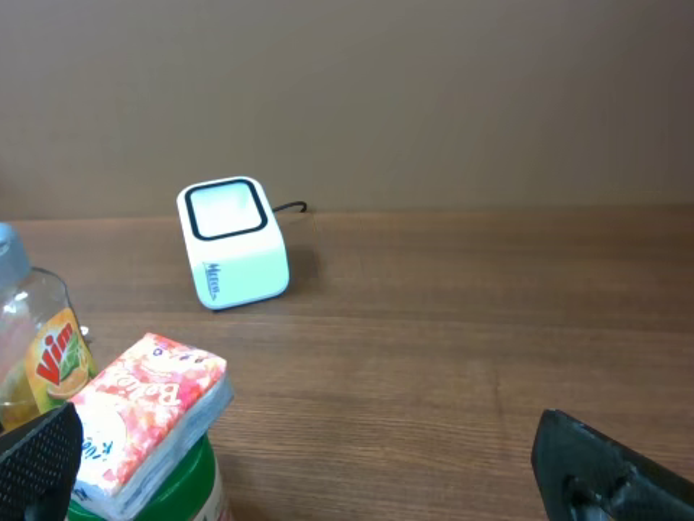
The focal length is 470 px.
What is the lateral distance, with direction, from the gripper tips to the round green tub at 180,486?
5.1 cm left to line up with the round green tub at 180,486.
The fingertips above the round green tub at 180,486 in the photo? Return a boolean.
True.
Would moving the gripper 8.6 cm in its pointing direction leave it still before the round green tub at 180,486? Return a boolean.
False
